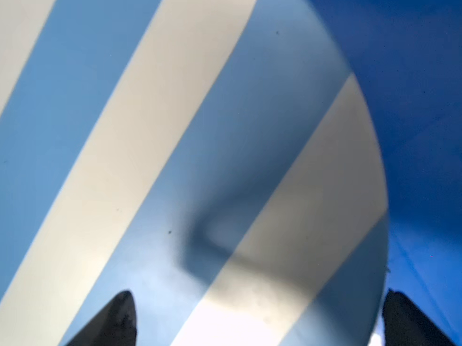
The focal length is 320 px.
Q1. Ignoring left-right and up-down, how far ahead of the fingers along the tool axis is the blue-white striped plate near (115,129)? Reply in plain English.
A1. The fingertips would draw even with the blue-white striped plate near (115,129) after a forward move of 3.7 centimetres.

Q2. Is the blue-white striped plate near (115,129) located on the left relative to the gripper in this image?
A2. Yep.

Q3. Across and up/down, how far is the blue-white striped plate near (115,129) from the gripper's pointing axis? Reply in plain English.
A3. Aligning the claw with the blue-white striped plate near (115,129) in the end effector's frame takes 4.9 centimetres left and 3.8 centimetres up.

